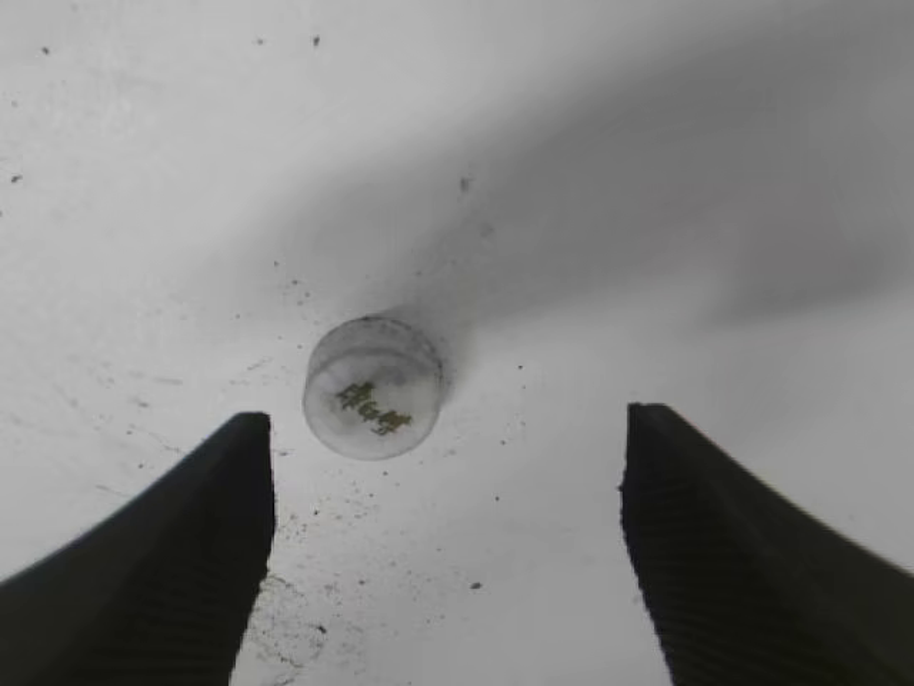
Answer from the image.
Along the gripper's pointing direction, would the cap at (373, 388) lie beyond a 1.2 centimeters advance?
Yes
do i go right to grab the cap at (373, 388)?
No
